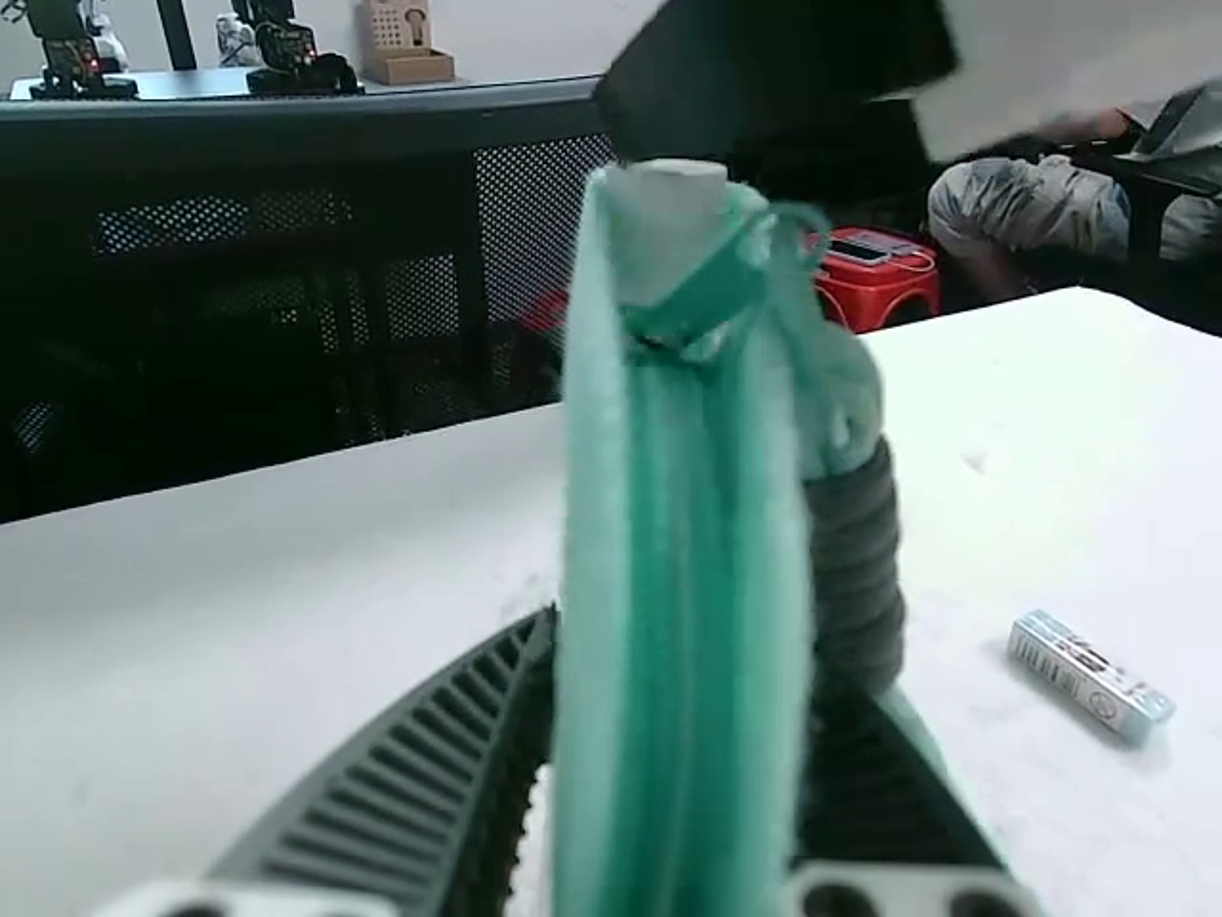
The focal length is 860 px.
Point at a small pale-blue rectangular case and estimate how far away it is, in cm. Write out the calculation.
Pixel: (1087, 673)
Opposite edges: (1071, 698), (1102, 655)
Span in the image = sqrt((1102 - 1071)**2 + (698 - 655)**2) = 53 px
Real span ~ 2.1 cm
Distance from the camera = focal length * real span / span in the image = 860 * 2.1 / 53 = 34.1 cm
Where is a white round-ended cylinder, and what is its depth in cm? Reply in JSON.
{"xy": [667, 191], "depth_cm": 11.6}
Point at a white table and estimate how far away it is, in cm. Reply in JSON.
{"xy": [231, 612], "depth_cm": 37.8}
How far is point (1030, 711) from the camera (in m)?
0.34
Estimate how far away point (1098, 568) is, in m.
0.42
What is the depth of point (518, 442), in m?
0.49
